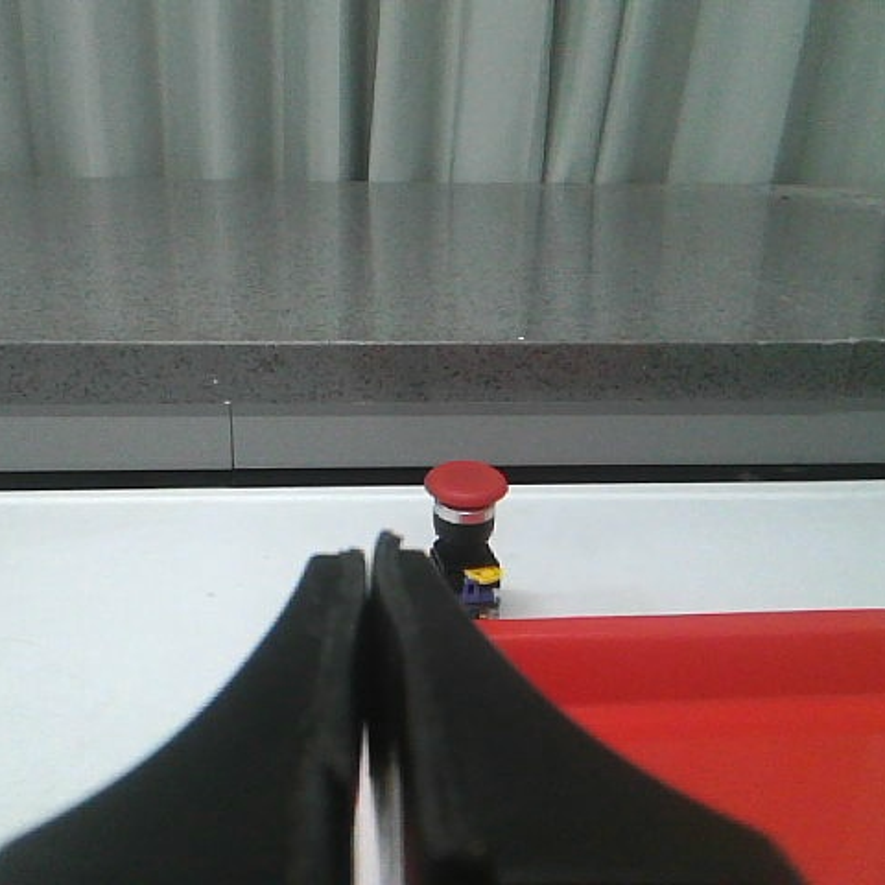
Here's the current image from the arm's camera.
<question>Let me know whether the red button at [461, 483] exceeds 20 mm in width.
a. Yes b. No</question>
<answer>a</answer>
